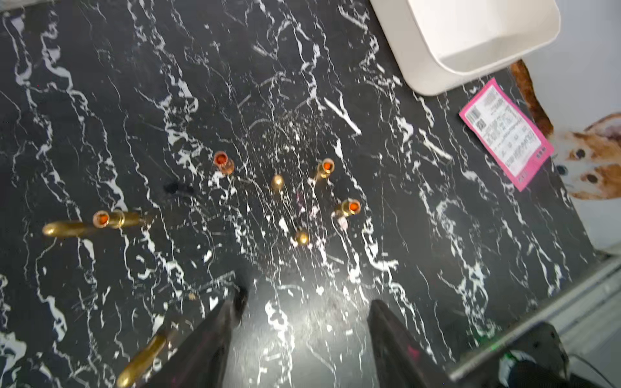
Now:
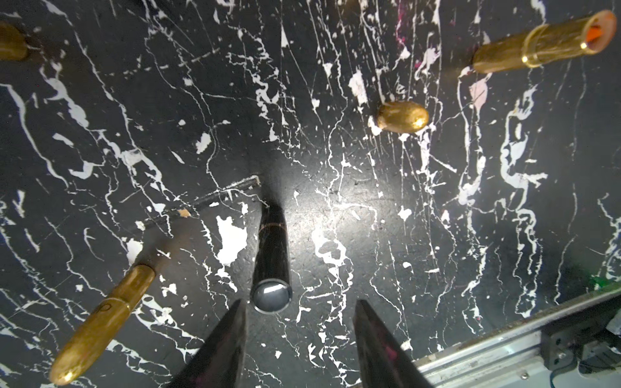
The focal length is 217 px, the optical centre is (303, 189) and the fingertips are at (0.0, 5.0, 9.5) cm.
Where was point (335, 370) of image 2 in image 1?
out of view
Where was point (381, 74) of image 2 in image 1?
[293, 218]
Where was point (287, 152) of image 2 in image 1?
[249, 258]
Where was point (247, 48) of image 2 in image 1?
[232, 213]
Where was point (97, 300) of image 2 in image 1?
[124, 364]
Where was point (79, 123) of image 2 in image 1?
[150, 250]
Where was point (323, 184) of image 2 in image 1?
[270, 275]
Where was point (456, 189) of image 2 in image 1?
[347, 273]
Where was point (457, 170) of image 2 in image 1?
[344, 262]
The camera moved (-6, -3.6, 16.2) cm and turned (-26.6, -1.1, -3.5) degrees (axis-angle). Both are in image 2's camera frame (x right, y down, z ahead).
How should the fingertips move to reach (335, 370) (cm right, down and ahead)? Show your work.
In image 1: out of view, so can't triangulate
Depth by eye ~ 24.1 cm
Right of the camera ~ 3.6 cm
Down from the camera ~ 18.9 cm
Offset = (right, down, depth) - fingertips = (3.6, 18.9, 24.1) - (0.0, 5.0, 9.5) = (3.6, 13.9, 14.6) cm
Between the fingers? no
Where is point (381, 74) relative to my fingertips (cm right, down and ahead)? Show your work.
In image 1: (293, 218)
Lens distortion: small
With the camera's turn undone = (293, 218) rotated by (26.6, 1.1, 3.5) degrees = (298, 114)
Disparity in x = 298 - 381 = -83 px
Pixels from centre = 298 - 303 = -5 px
Depth = (focal length * move right - pixels from centre * move ahead) / disparity = (217 * (-6) - (-5) * 16.2) / (-83) = (-1302 - (-81)) / (-83) = -1221 / (-83) = 14.7 cm
Right of the camera ~ 5.3 cm
Down from the camera ~ -7.3 cm
Offset = (right, down, depth) - fingertips = (5.3, -7.3, 14.7) - (0.0, 5.0, 9.5) = (5.3, -12.3, 5.2) cm
Between the fingers? no
